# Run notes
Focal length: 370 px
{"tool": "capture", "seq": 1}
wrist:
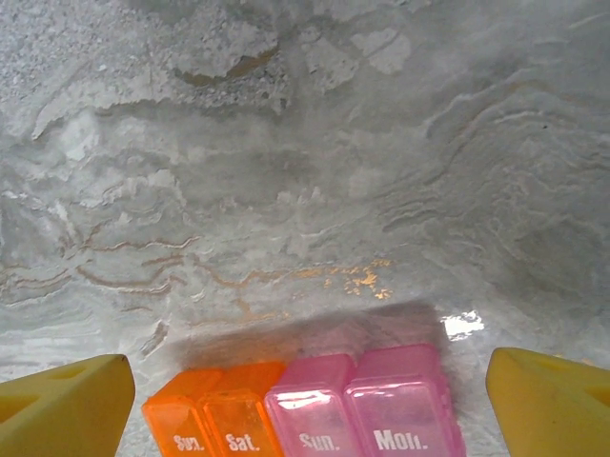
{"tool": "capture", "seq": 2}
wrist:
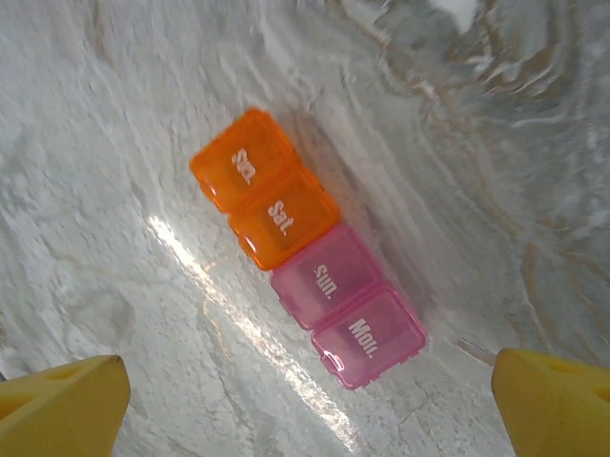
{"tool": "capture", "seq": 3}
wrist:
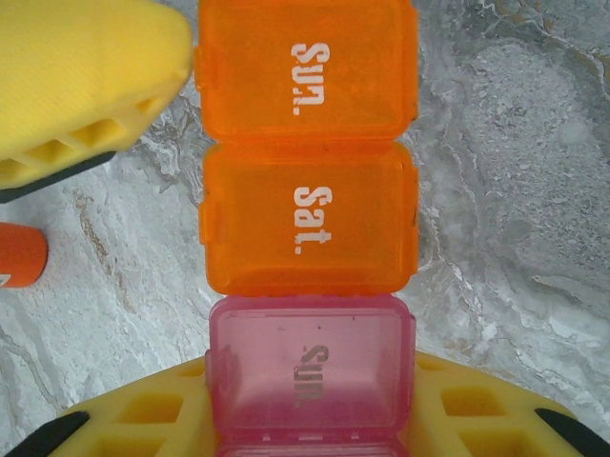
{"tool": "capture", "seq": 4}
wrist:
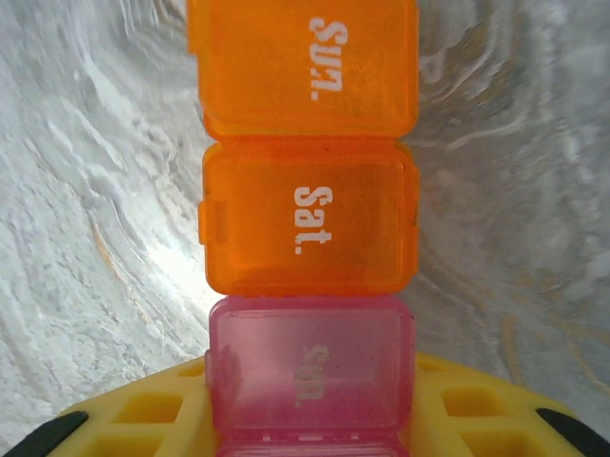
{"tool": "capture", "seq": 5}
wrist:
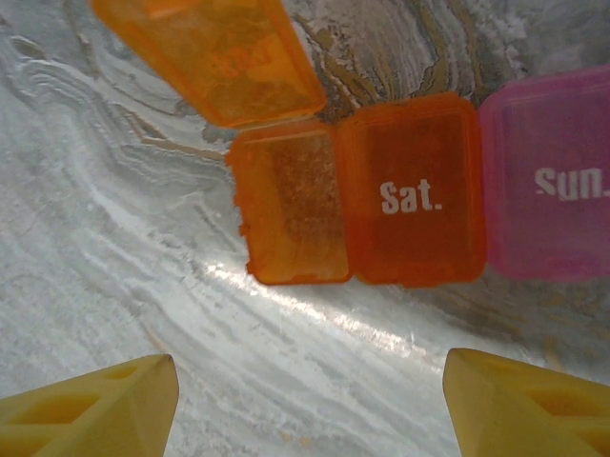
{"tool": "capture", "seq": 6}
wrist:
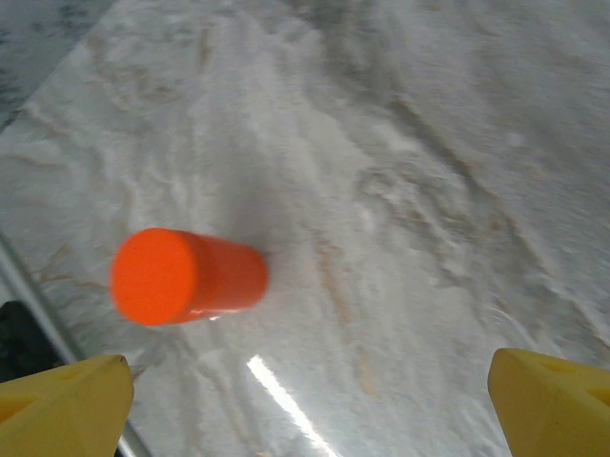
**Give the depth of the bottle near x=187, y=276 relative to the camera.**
~0.185 m.

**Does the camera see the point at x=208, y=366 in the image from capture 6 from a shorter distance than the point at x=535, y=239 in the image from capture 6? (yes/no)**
No.

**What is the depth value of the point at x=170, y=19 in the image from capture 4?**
~0.115 m.

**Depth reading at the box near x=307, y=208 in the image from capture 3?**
~0.068 m.

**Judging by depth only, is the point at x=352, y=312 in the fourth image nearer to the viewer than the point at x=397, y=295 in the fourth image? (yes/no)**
Yes.

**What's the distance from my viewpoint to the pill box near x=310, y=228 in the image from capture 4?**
~0.068 m.

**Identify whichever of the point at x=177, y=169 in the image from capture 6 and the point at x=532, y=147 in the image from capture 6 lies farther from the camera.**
The point at x=177, y=169 in the image from capture 6.

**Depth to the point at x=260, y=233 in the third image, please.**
~0.069 m.

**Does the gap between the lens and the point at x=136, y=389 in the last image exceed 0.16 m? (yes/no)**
Yes.

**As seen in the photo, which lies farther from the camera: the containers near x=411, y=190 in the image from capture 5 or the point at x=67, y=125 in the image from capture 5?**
The point at x=67, y=125 in the image from capture 5.

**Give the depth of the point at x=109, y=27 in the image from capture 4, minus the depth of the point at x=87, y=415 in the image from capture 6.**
0.042 m.

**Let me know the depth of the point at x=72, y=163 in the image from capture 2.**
~0.190 m.

